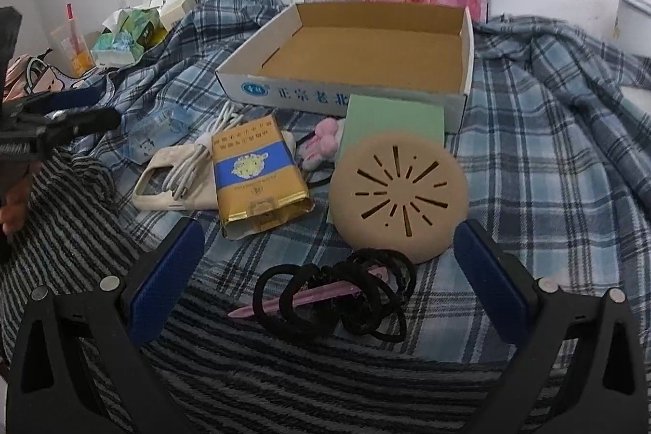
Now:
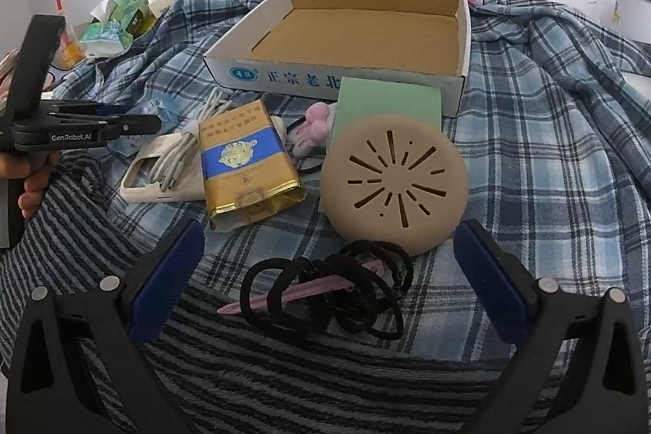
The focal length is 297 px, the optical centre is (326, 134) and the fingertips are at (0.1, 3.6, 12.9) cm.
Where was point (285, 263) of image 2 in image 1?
[295, 269]
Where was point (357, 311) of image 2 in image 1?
[361, 316]
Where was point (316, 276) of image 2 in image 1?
[324, 282]
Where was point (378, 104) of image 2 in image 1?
[384, 121]
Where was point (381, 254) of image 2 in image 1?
[386, 261]
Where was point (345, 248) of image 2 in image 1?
[352, 256]
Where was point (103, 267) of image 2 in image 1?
[115, 272]
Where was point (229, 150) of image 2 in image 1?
[241, 162]
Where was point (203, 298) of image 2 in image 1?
[214, 302]
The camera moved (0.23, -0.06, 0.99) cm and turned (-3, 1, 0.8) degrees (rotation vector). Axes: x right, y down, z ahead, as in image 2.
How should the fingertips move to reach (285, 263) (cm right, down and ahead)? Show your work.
Match in image 1: (295, 269)
Lens distortion: too large to triangulate
Depth ≈ 12.6 cm
Right of the camera ≈ -1.9 cm
Down from the camera ≈ 5.9 cm
Offset = (right, down, depth) - fingertips = (-1.9, 5.9, 12.6) - (0.1, 3.6, 12.9) = (-2.0, 2.3, -0.3) cm
Between the fingers? no
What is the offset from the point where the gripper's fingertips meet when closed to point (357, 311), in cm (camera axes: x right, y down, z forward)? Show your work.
Match in image 1: (361, 316)
Lens distortion: too large to triangulate
Depth ≈ 11.7 cm
Right of the camera ≈ 1.4 cm
Down from the camera ≈ 8.0 cm
Offset = (right, down, depth) - fingertips = (1.4, 8.0, 11.7) - (0.1, 3.6, 12.9) = (1.3, 4.4, -1.2) cm
Between the fingers? no
